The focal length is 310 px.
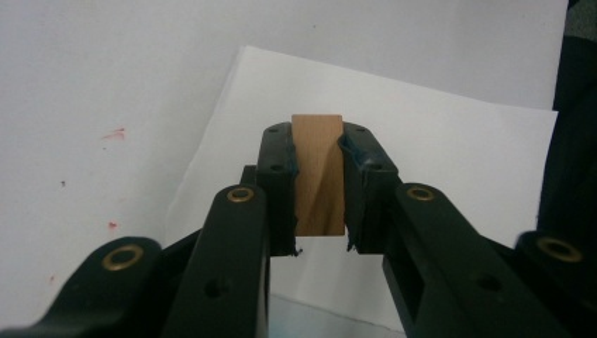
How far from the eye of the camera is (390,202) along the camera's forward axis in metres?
0.082

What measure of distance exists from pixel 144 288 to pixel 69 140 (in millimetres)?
130

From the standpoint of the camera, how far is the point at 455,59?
14.8 centimetres

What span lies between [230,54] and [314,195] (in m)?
0.093

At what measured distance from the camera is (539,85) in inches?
5.66

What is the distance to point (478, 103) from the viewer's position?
0.471 feet

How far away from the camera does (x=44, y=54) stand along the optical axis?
0.514 feet

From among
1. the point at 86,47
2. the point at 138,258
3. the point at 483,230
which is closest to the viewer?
the point at 138,258

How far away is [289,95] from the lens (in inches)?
5.82

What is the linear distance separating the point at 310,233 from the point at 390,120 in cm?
7.3

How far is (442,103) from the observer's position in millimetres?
144

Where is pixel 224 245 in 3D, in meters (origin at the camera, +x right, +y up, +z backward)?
(-0.015, -0.015, -0.061)

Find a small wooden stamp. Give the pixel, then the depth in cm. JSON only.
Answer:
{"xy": [318, 175], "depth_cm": 10.0}

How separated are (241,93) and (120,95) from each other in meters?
0.061

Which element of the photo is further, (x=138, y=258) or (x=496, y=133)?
(x=496, y=133)

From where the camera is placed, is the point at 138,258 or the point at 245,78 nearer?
the point at 138,258

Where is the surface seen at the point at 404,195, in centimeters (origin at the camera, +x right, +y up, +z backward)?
(2.7, -0.7, -7.7)

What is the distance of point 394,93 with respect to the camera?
146 millimetres
